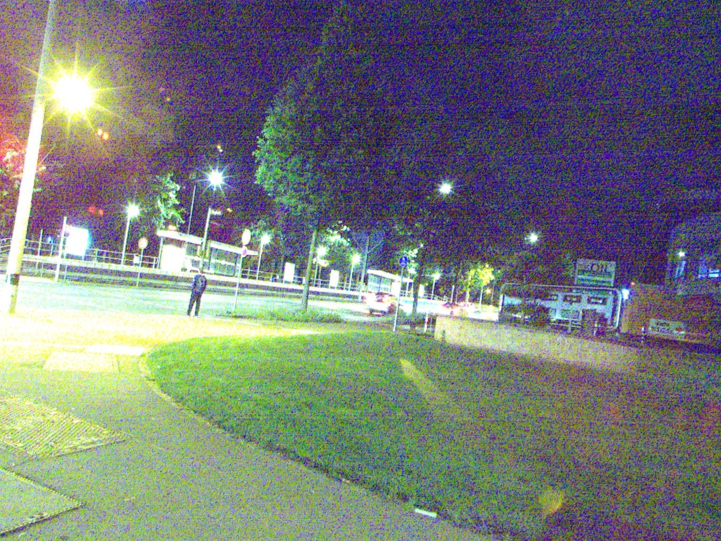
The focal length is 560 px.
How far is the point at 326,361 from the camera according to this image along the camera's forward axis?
7.40 meters

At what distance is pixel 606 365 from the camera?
8.04 metres

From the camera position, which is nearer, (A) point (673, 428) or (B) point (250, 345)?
(A) point (673, 428)

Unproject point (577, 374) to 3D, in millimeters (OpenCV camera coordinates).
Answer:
(2570, 1196, 6998)

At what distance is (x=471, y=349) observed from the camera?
7.89 m

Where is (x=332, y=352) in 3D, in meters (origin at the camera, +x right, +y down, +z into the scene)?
(-0.42, 1.13, 7.91)

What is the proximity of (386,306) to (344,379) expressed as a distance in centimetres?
3442

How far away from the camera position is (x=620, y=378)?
7.06 metres

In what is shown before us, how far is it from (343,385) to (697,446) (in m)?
3.37

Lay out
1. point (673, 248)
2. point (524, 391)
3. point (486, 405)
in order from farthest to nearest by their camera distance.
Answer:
1. point (673, 248)
2. point (524, 391)
3. point (486, 405)

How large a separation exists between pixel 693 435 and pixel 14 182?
51.0 meters

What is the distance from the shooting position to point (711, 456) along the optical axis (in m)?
5.18

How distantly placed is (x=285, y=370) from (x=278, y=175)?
62.1 ft

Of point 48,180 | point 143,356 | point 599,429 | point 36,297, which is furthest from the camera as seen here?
point 48,180

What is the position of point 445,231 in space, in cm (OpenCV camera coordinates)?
(538, -240, 3713)

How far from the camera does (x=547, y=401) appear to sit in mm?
6066

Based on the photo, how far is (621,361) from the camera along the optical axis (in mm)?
8167

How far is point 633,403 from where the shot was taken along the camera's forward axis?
6217 millimetres

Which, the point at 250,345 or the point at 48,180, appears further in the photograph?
the point at 48,180

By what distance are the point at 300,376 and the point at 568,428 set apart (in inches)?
116

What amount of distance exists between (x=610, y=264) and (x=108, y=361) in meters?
61.6

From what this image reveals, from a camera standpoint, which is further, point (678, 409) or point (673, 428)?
point (678, 409)

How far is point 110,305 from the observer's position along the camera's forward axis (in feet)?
64.9
